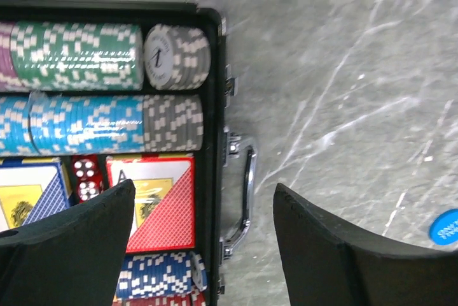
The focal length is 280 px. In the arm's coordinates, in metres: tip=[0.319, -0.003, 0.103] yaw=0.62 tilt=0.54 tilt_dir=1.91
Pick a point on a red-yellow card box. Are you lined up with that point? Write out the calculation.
Red-yellow card box: pixel (161, 173)
Going straight down, the gripper lands at: (195, 152)
Offset right in the image ≈ -0.026 m
Offset up in the image ≈ -0.021 m
Image right, in the arm's axes = (cos(yaw), sin(yaw)) = (cos(0.62), sin(0.62)) = (0.814, 0.581)
Image up, in the arm's axes = (-sin(yaw), cos(yaw)) = (-0.581, 0.814)
Move = offset right · image right + offset up · image up = -0.026 · (0.814, 0.581) + (-0.021) · (-0.581, 0.814) = (-0.009, -0.032) m
New position = tip + move = (0.319, -0.003) + (-0.009, -0.032) = (0.310, -0.035) m
Distance to move = √((-0.009)² + (-0.032)²) = 0.033 m
Lined up (within 0.02 m)? 0.033 ≥ 0.02, so no
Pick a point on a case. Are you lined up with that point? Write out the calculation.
Case: pixel (226, 143)
Going straight down, the gripper lands at: (195, 152)
Offset right in the image ≈ 0.024 m
Offset up in the image ≈ 0.004 m
Image right, in the arm's axes = (cos(yaw), sin(yaw)) = (cos(0.62), sin(0.62)) = (0.814, 0.581)
Image up, in the arm's axes = (-sin(yaw), cos(yaw)) = (-0.581, 0.814)
Move = offset right · image right + offset up · image up = 0.024 · (0.814, 0.581) + 0.004 · (-0.581, 0.814) = (0.017, 0.017) m
New position = tip + move = (0.319, -0.003) + (0.017, 0.017) = (0.336, 0.014) m
Distance to move = √(0.017² + 0.017²) = 0.024 m
Lined up (within 0.02 m)? 0.024 ≥ 0.02, so no
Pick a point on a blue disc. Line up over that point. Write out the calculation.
Blue disc: pixel (451, 225)
Going straight down, the gripper lands at: (195, 152)
Offset right in the image ≈ 0.303 m
Offset up in the image ≈ -0.122 m
Image right, in the arm's axes = (cos(yaw), sin(yaw)) = (cos(0.62), sin(0.62)) = (0.814, 0.581)
Image up, in the arm's axes = (-sin(yaw), cos(yaw)) = (-0.581, 0.814)
Move = offset right · image right + offset up · image up = 0.303 · (0.814, 0.581) + (-0.122) · (-0.581, 0.814) = (0.318, 0.077) m
New position = tip + move = (0.319, -0.003) + (0.318, 0.077) = (0.637, 0.074) m
Distance to move = √(0.318² + 0.077²) = 0.327 m
Lined up before the move (within 0.02 m)? 0.327 ≥ 0.02, so no
